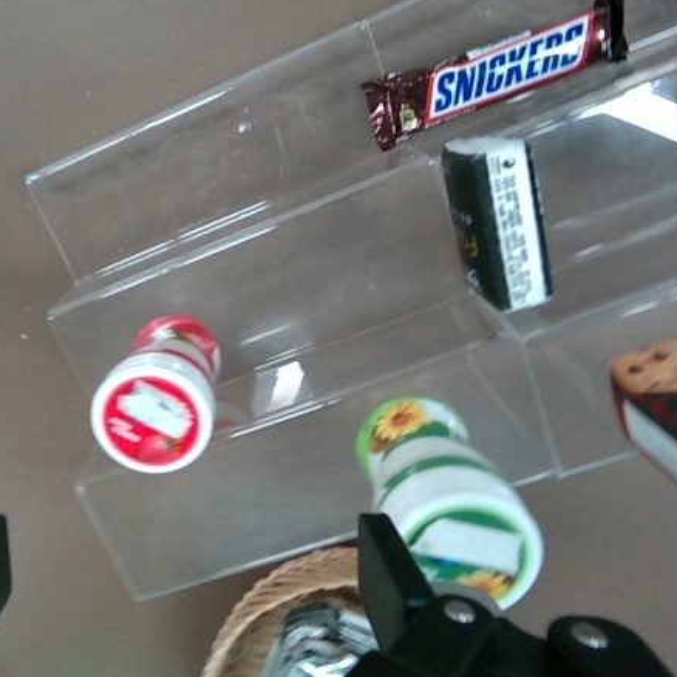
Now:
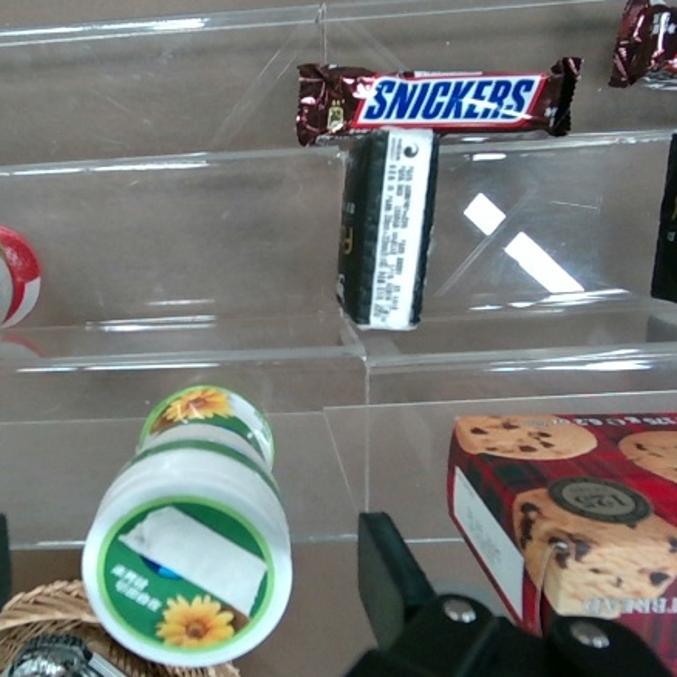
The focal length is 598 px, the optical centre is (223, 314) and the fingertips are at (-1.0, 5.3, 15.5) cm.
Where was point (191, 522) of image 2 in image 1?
[457, 525]
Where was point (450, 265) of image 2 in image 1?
[554, 220]
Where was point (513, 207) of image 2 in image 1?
[600, 153]
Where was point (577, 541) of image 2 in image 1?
out of view
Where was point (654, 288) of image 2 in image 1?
out of view
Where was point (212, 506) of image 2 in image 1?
[468, 510]
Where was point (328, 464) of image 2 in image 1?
[510, 426]
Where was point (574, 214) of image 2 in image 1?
[659, 141]
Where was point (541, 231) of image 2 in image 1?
[631, 165]
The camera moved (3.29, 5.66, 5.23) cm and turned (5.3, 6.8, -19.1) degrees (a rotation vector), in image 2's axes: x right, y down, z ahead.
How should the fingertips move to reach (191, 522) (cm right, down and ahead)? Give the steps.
Match in image 1: (457, 525)
Lens distortion: small
Without the rotation = (457, 525) rotated by (-5.3, -6.8, 19.1) degrees = (297, 636)
Parallax in y = 636 − 522 = 114 px
Pixels from centre = 636 − 314 = 322 px
Depth = (focal length × move down − pixels from centre × move ahead) ÷ parallax = (598 × 5.66 − 322 × 5.23) ÷ 114 = (3384.68 − 1684.06) ÷ 114 = 1700.62 ÷ 114 = 14.9 cm
Right of the camera = (x − centre x) × depth ÷ focal length = (191 − 223) × 14.9 ÷ 598 = -0.8 cm
Down from the camera = (y − centre y) × depth ÷ focal length = (522 − 314) × 14.9 ÷ 598 = 5.2 cm
From the fingertips = (right, down, depth) − fingertips = (-0.8, 5.2, 14.9) − (-1.0, 5.3, 15.5) = (0.2, -0.1, -0.6) cm
Is that point where the fingertips would close? yes
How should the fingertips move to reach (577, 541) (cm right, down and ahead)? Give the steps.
Match in image 1: out of view, so can't triangulate
Depth ≈ 14.8 cm
Right of the camera ≈ 8.9 cm
Down from the camera ≈ 5.7 cm
From the fingertips = (right, down, depth) − fingertips = (8.9, 5.7, 14.8) − (-1.0, 5.3, 15.5) = (9.9, 0.4, -0.7) cm
Is that point where the fingertips would close? no
